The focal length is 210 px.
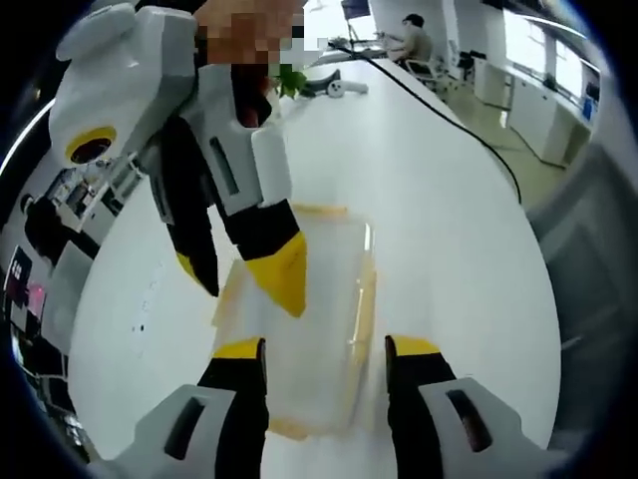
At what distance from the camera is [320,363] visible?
0.570 ft

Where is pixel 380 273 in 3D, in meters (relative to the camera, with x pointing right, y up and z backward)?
(0.058, -0.036, -0.215)

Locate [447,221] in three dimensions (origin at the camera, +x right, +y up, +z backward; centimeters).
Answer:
(15.4, 2.3, -23.3)

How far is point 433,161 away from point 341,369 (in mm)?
330

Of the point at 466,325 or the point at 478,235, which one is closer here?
the point at 466,325

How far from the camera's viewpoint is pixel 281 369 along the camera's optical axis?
176 millimetres

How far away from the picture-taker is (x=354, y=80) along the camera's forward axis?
719mm

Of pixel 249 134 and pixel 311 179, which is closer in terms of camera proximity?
pixel 249 134

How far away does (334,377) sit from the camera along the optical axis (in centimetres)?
16.3

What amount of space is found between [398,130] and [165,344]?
1.836 ft

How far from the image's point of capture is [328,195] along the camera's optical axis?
0.988 feet

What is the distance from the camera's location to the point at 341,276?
22.3cm

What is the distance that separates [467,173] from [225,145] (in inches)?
13.57

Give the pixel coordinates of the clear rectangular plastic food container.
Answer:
(305, 318)

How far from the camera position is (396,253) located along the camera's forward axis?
0.737 feet

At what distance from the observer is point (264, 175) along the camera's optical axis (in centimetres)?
7.4

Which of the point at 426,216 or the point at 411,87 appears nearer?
the point at 426,216

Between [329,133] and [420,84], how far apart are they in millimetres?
538
